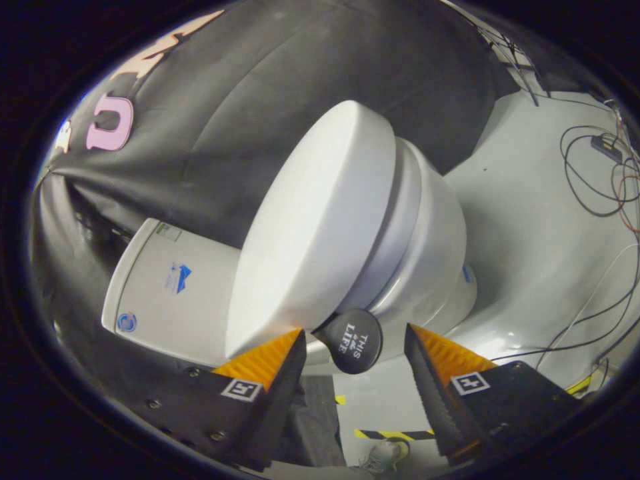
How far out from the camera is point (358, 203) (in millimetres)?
109

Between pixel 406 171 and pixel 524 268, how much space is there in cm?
31.1

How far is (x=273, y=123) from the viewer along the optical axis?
410mm

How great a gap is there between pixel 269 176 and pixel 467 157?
21.14 inches

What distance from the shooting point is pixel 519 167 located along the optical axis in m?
0.31

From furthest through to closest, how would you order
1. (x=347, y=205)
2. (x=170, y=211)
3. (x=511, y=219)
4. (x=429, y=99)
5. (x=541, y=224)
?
(x=170, y=211) → (x=429, y=99) → (x=511, y=219) → (x=541, y=224) → (x=347, y=205)

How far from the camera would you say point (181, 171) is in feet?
1.58

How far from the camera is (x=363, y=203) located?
0.11 metres

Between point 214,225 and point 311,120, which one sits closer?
point 311,120

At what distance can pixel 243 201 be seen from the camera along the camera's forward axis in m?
0.57

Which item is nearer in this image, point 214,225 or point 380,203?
point 380,203

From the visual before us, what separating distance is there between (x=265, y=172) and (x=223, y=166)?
11.4 cm

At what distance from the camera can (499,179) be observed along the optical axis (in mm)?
355

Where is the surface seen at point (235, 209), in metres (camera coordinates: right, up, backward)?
(-0.248, 0.103, -0.596)

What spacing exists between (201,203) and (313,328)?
58.5 centimetres

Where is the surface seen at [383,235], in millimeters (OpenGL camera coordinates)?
(35, 3, -117)

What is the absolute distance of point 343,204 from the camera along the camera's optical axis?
108mm
